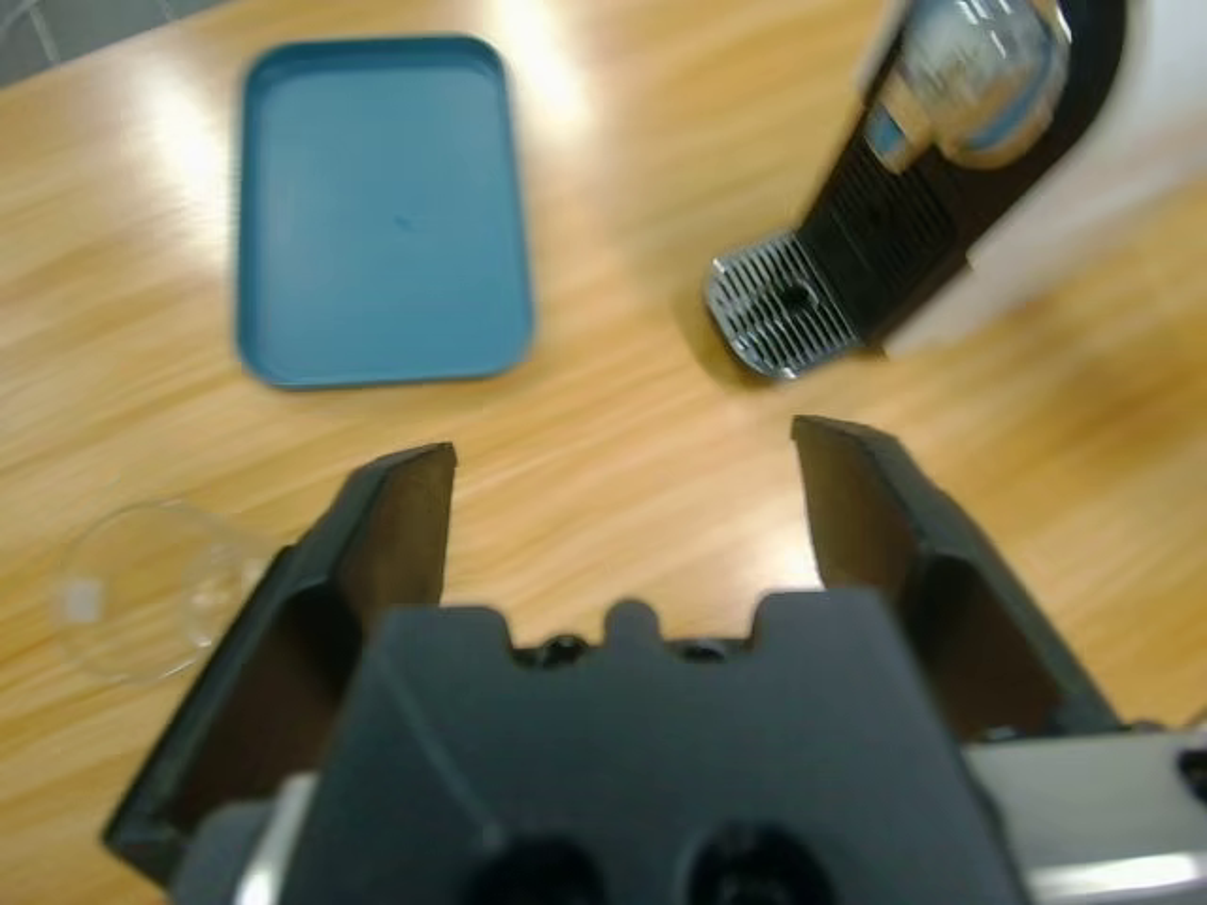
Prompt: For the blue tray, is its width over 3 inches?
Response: Yes.

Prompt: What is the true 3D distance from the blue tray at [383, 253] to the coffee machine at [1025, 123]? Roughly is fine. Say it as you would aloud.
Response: Twelve inches.

